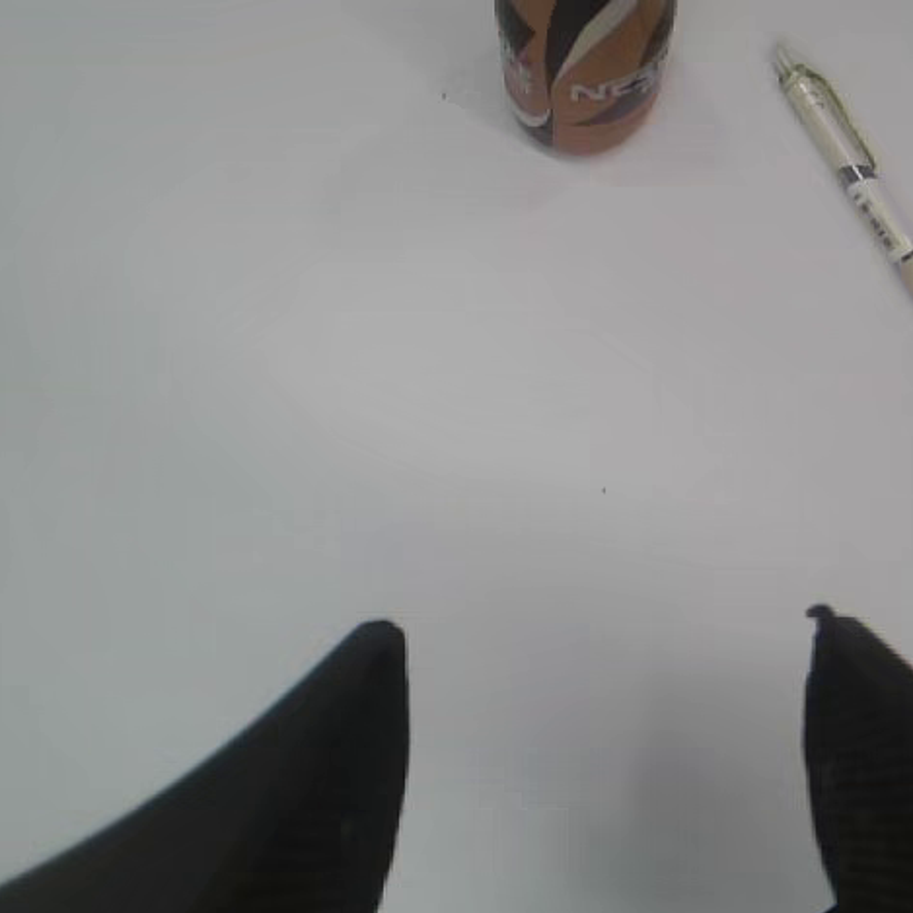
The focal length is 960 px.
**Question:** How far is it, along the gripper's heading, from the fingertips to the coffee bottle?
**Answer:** ~0.212 metres

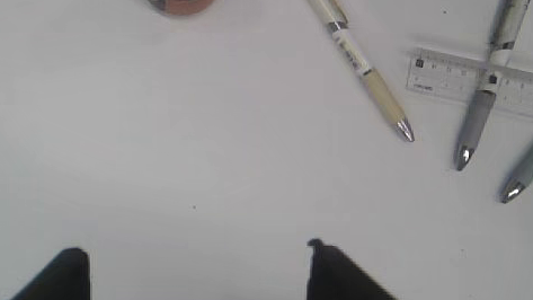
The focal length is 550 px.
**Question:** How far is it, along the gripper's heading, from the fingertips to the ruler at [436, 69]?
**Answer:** ~0.270 metres

